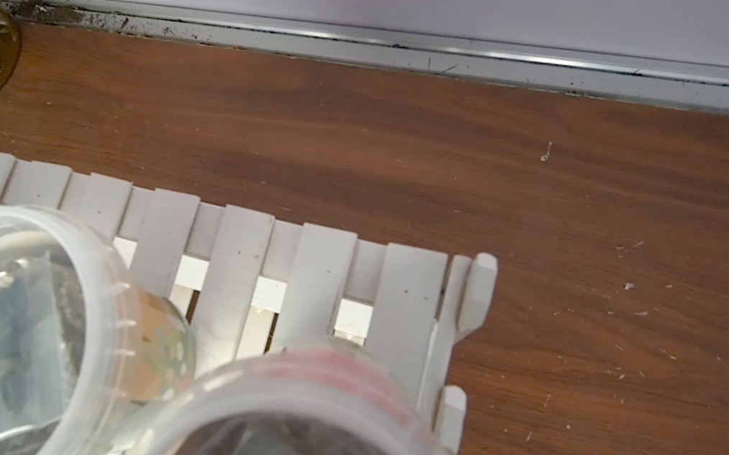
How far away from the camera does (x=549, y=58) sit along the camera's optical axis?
19.83 inches

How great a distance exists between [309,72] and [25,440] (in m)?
0.479

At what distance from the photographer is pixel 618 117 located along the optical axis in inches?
19.24

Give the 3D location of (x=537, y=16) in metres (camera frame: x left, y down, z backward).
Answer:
(-0.145, -0.172, -0.472)

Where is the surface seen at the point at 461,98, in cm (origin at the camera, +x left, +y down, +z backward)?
(-8.8, -11.6, -50.4)

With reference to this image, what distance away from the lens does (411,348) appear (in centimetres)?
16.3

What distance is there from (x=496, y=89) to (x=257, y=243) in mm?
388

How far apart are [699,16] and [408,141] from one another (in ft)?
0.759

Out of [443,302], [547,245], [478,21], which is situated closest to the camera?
[443,302]

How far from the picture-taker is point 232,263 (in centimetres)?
17.3

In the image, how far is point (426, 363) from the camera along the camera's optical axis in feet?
0.530

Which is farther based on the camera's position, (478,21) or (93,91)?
(93,91)

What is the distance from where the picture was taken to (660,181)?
468mm

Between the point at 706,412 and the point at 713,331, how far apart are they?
5.9cm

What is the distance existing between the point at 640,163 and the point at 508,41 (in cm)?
15.6

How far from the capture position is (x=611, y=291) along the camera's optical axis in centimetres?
44.0

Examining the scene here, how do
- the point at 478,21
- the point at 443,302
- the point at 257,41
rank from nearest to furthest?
the point at 443,302 → the point at 478,21 → the point at 257,41

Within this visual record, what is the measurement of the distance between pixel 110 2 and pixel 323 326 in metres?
0.591

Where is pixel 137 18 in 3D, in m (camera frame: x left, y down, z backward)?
(0.281, -0.242, -0.565)

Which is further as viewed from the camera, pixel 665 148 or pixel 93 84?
pixel 93 84

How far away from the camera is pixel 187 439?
3.19 inches

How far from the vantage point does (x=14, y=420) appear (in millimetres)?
95

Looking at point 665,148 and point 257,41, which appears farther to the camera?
point 257,41
